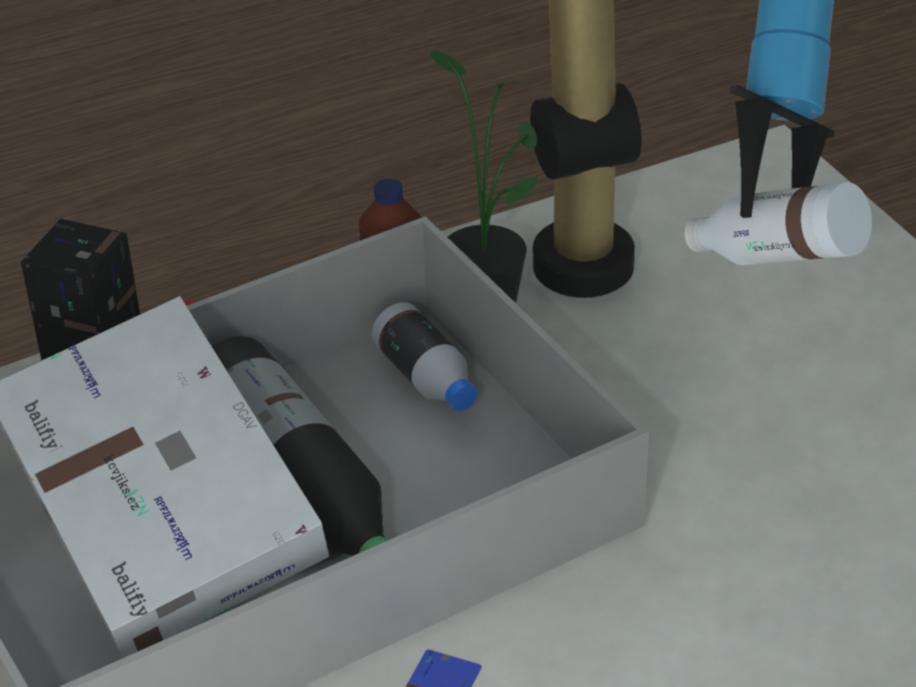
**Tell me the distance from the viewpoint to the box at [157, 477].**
About 1.72 m.

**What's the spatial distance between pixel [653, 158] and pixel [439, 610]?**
About 2.30 m.

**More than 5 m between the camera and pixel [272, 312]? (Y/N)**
N.

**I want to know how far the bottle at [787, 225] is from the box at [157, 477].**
About 0.58 m.

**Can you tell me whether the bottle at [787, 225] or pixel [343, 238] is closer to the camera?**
The bottle at [787, 225].

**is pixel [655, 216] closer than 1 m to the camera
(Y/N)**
N.

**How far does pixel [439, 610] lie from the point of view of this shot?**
About 1.78 m.

